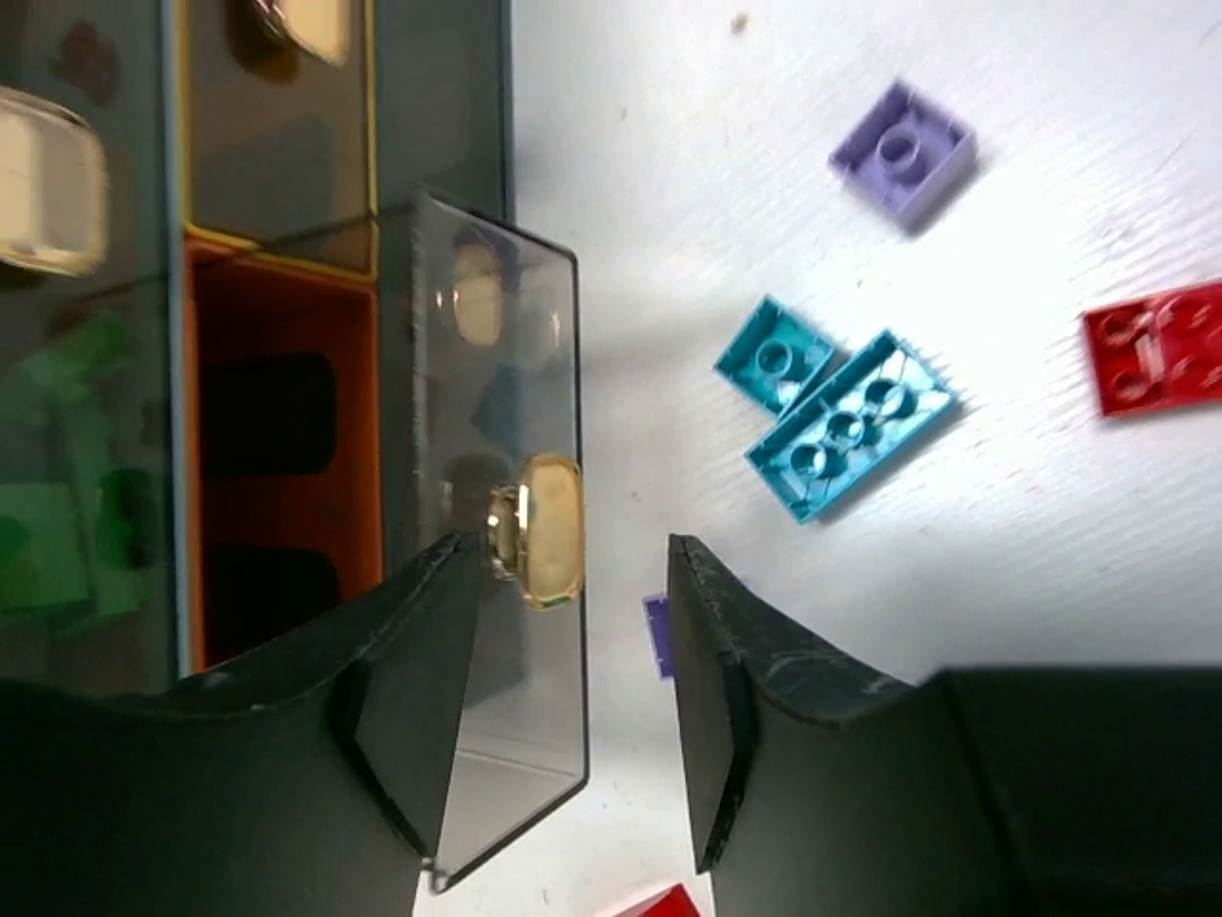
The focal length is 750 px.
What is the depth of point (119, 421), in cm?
19.2
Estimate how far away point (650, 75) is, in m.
0.306
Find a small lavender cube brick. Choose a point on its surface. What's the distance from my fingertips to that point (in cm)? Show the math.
Where the fingertips would meet: pixel (569, 550), depth ≈ 14.9 cm
Small lavender cube brick: pixel (909, 153), depth ≈ 24.3 cm
Ahead = object depth − fingertip depth = 24.3 − 14.9 = 9.4 cm
Right of the fingertips ≈ 10.8 cm
Down from the fingertips ≈ -11.9 cm
Distance = √(ahead² + right² + down²) = √(9.4² + 10.8² + (-11.9)²) = 18.6 cm
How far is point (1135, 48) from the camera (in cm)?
22.3
